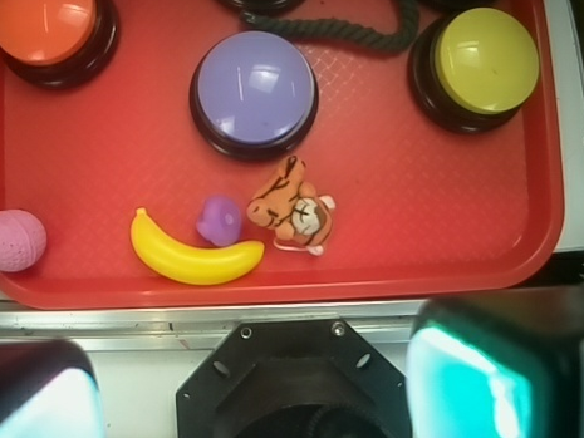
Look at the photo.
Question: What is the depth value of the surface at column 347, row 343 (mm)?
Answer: Somewhere near 272 millimetres.

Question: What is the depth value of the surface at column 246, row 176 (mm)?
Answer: Somewhere near 287 millimetres.

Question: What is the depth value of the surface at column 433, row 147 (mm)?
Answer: Somewhere near 302 millimetres.

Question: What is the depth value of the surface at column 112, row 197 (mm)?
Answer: Somewhere near 278 millimetres.

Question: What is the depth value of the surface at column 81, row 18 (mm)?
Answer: Somewhere near 248 millimetres.

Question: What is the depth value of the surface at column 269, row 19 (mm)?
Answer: Somewhere near 288 millimetres.

